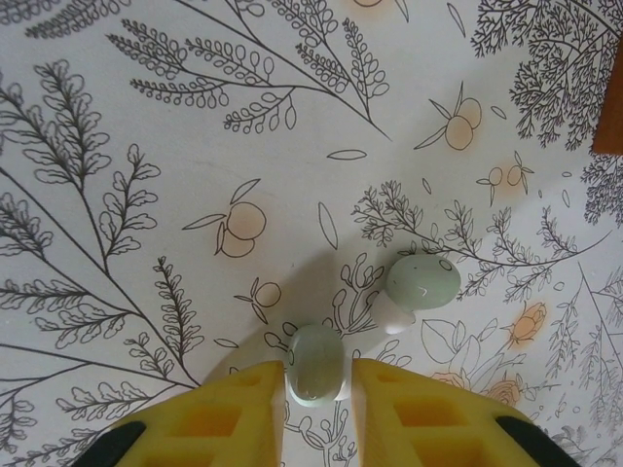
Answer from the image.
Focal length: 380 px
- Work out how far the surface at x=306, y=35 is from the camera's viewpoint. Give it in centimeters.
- ~8.2 cm.
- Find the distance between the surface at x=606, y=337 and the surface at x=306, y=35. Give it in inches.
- ~8.2 in.
